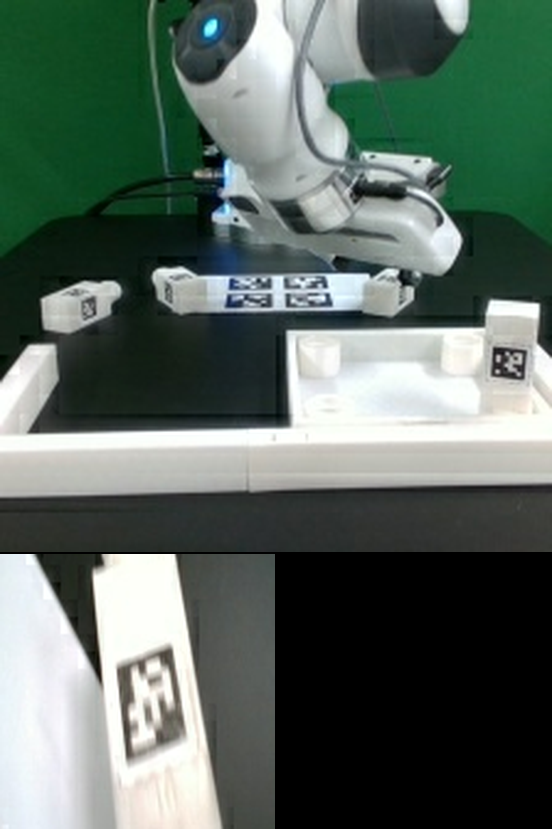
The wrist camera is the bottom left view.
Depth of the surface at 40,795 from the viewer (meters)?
about 0.150 m
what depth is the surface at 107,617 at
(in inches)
about 5.4 in
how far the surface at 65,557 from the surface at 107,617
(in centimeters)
about 5.4 cm
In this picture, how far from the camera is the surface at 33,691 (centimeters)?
about 16.3 cm
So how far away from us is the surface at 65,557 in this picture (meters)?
about 0.179 m
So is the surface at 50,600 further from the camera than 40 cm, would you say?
no
